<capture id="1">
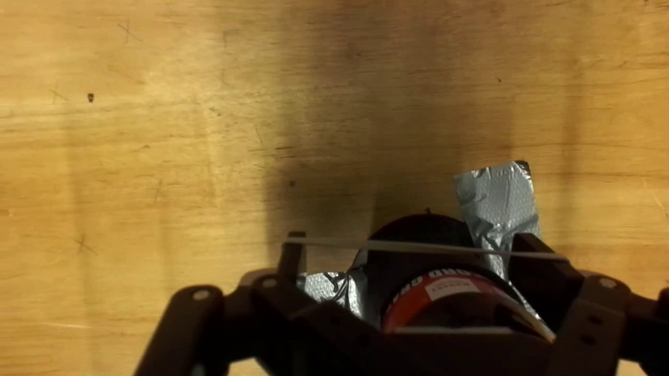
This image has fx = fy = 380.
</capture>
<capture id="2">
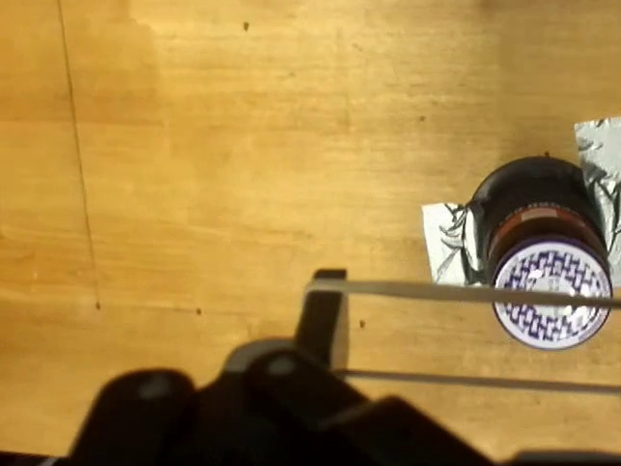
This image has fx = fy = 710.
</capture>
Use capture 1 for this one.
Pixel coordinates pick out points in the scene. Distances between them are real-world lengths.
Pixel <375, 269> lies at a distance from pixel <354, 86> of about 118 mm.
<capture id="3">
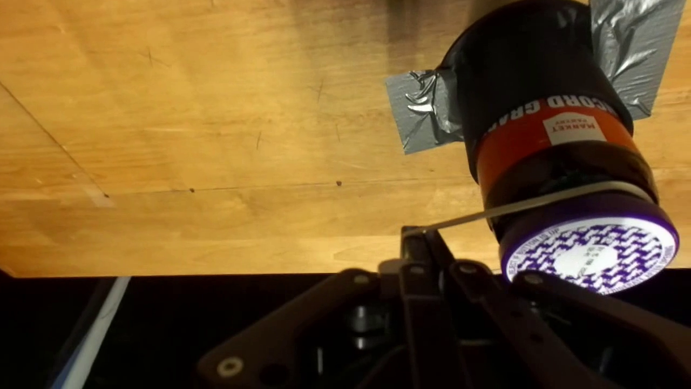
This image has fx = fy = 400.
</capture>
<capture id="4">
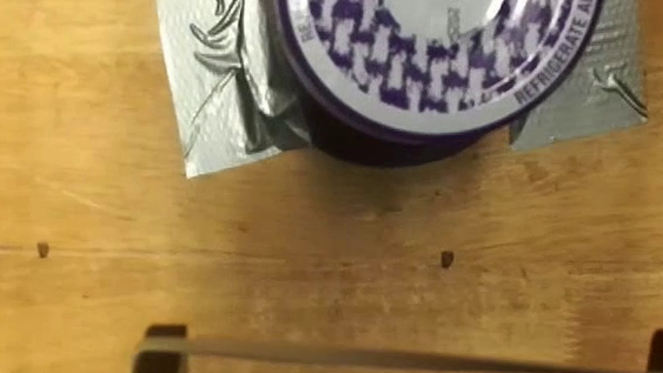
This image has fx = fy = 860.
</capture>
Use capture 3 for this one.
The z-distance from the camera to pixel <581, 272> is 174 mm.
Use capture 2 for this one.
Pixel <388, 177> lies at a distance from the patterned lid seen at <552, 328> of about 183 mm.
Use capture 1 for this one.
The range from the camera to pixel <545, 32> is 240 mm.
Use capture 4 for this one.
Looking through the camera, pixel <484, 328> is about 328 mm away.
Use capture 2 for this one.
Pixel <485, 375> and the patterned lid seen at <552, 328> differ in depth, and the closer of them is the patterned lid seen at <552, 328>.
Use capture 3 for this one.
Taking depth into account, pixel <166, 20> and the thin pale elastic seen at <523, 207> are 225 mm apart.
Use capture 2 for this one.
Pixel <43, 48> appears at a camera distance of 559 mm.
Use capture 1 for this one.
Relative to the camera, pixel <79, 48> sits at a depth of 247 mm.
